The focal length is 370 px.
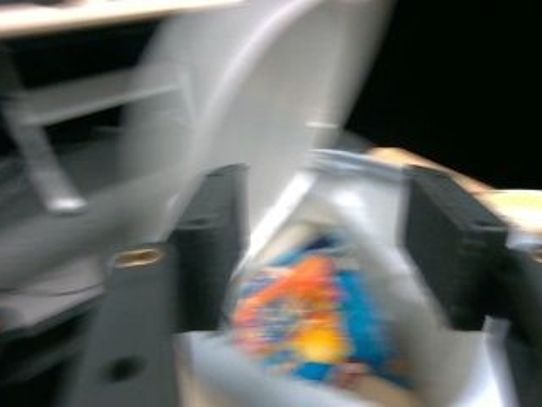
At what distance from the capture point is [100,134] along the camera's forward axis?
2178 millimetres

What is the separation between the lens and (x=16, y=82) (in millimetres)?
1771

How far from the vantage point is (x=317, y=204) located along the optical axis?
279 mm

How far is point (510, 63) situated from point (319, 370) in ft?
3.750

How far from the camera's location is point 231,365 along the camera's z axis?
14.9 cm

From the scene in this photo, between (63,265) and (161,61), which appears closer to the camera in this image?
(63,265)

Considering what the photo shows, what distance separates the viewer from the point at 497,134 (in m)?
1.139

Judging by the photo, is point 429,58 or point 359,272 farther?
point 429,58

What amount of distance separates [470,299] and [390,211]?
189mm

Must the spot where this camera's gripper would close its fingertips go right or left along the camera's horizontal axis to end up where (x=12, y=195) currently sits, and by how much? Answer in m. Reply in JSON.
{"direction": "left", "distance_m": 1.176}

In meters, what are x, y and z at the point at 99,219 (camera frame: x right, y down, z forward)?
(-0.730, 0.069, 1.623)

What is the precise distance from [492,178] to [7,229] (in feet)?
6.145

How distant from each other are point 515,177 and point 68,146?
2126 millimetres

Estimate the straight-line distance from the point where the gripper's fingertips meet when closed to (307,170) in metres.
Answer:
0.160

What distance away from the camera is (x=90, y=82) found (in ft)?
6.148

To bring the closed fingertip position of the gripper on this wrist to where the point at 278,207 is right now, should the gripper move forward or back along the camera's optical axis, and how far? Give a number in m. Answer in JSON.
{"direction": "forward", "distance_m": 0.145}

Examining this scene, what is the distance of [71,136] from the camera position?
6.940 ft

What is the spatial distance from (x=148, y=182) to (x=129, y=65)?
0.786m

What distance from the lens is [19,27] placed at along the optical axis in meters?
1.186

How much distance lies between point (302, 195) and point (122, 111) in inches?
84.74

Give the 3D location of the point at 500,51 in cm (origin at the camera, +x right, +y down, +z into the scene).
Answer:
(68.5, -45.3, 104.2)

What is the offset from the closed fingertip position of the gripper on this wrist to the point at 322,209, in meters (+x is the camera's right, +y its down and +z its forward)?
(0.027, 0.009, 0.174)

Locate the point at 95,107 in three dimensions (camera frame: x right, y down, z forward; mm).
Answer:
(-856, -470, 1866)

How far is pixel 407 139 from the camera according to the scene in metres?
1.443

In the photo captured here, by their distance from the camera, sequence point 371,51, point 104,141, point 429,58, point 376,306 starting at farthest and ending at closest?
point 104,141 > point 371,51 > point 429,58 > point 376,306

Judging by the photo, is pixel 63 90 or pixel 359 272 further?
pixel 63 90

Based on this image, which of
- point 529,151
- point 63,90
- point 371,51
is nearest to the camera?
point 529,151
